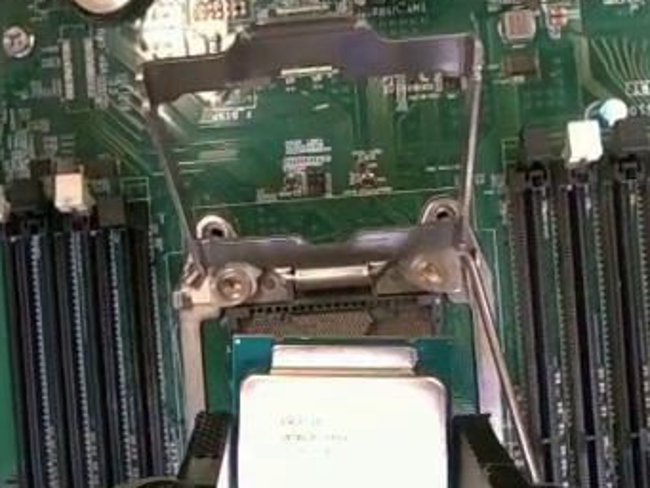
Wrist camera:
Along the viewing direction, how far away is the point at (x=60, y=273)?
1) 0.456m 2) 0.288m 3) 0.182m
3
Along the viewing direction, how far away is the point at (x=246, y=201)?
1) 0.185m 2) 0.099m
1
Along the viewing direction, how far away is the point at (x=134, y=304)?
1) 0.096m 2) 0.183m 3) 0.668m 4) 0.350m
2
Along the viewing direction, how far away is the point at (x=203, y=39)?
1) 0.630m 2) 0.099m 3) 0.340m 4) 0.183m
4
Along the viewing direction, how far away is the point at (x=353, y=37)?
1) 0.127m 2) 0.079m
1
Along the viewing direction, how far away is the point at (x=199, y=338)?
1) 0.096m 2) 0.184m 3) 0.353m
2
